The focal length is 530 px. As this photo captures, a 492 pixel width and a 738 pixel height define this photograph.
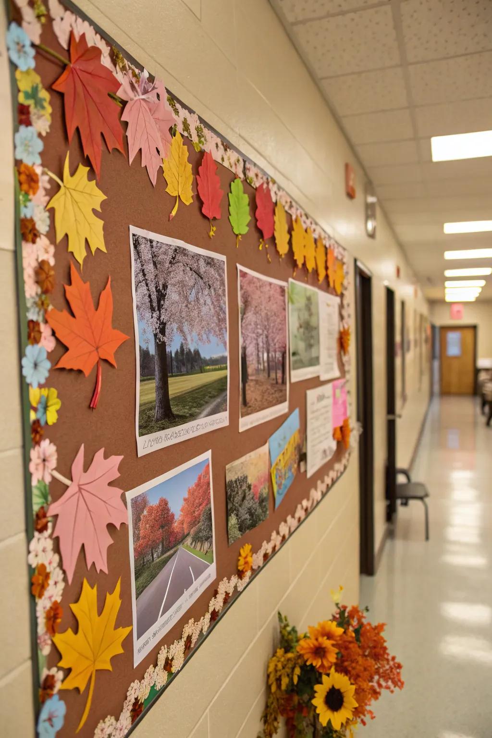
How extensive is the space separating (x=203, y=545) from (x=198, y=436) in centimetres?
26

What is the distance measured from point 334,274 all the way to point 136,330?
5.93 feet

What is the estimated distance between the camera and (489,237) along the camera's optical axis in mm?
6027

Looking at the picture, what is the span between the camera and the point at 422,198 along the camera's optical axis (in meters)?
4.51

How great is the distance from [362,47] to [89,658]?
2299mm

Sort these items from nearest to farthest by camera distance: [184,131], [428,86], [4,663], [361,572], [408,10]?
[4,663], [184,131], [408,10], [428,86], [361,572]

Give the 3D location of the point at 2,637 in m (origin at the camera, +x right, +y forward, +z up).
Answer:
(-0.31, 0.66, -0.34)

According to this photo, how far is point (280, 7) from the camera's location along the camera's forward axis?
182 centimetres

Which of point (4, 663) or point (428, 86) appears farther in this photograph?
point (428, 86)

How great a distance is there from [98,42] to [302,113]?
1.51 meters

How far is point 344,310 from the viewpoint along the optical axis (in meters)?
2.83

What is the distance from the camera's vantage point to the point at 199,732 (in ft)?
3.98

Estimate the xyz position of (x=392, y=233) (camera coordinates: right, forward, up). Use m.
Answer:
(1.63, 5.82, 1.50)

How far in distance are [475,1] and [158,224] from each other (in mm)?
1579

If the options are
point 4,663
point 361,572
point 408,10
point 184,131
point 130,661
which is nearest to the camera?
point 4,663

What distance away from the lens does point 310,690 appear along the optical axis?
1611 mm

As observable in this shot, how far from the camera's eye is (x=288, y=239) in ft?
6.07

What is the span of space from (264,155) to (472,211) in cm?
387

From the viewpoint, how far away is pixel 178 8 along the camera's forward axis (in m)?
1.12

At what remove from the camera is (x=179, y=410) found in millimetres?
1098

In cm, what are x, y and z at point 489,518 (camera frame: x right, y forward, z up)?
(245, 529, -151)

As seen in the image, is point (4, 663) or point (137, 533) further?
point (137, 533)

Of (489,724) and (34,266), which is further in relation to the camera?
(489,724)
